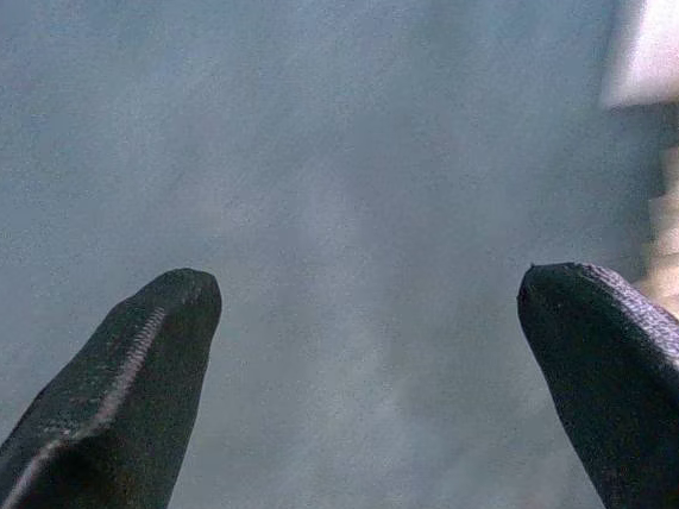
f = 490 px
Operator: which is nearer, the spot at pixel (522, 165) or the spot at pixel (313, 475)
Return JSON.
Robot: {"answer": "spot at pixel (522, 165)"}
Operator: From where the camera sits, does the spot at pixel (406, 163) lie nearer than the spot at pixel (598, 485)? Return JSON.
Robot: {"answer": false}
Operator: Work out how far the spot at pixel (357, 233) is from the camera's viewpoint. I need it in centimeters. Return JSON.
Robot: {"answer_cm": 26}
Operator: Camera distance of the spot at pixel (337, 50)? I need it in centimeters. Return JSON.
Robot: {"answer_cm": 21}
